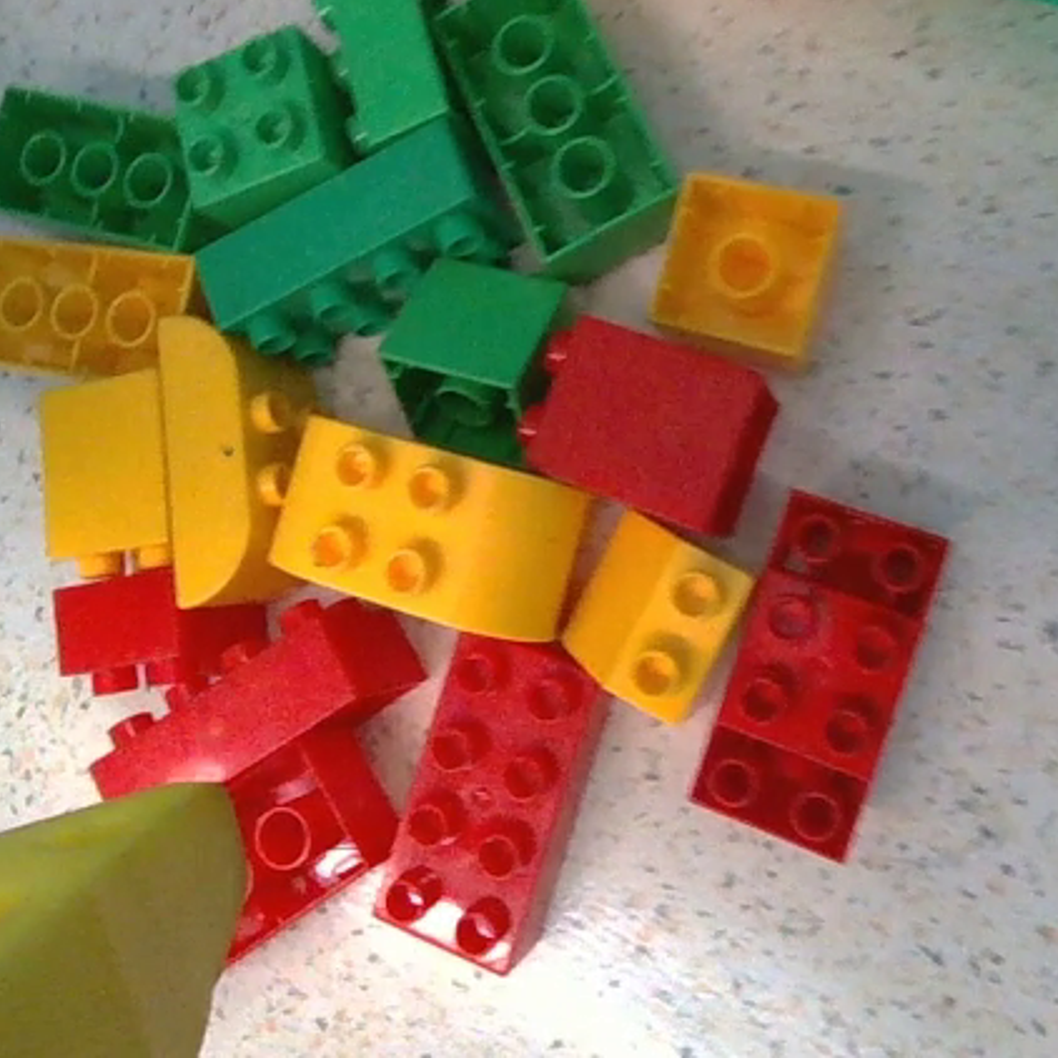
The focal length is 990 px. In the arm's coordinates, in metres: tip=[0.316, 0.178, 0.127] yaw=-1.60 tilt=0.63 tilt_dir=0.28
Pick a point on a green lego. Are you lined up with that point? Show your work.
Green lego: at (590, 181)
Where the gripper would land if lowered vertically: (762, 718)
Gap right in the image ≈ -0.035 m
Gap up in the image ≈ 0.112 m
Image right, in the arm's axes = (cos(yaw), sin(yaw)) = (cos(-1.60), sin(-1.60)) = (-0.029, -1.000)
Image up, in the arm's axes = (-sin(yaw), cos(yaw)) = (1.000, -0.029)
Move = gap right × image right + gap up × image up = -0.035 × (-0.029, -1.000) + 0.112 × (1.000, -0.029) = (0.113, 0.032) m
New position = tip + move = (0.316, 0.178) + (0.113, 0.032) = (0.429, 0.210) m
Length of the move = √(0.113² + 0.032²) = 0.117 m
Lined up (within 0.02 m)? 0.117 ≥ 0.02, so no
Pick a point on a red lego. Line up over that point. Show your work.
Red lego: at (472, 868)
Where the gripper would land if lowered vertically: (762, 718)
Gap right in the image ≈ -0.060 m
Gap up in the image ≈ -0.032 m
Image right, in the arm's axes = (cos(yaw), sin(yaw)) = (cos(-1.60), sin(-1.60)) = (-0.029, -1.000)
Image up, in the arm's axes = (-sin(yaw), cos(yaw)) = (1.000, -0.029)
Move = gap right × image right + gap up × image up = -0.060 × (-0.029, -1.000) + (-0.032) × (1.000, -0.029) = (-0.030, 0.061) m
New position = tip + move = (0.316, 0.178) + (-0.030, 0.061) = (0.286, 0.239) m
Length of the move = √((-0.030)² + 0.061²) = 0.068 m
Lined up before moving (within 0.02 m)? 0.068 ≥ 0.02, so no
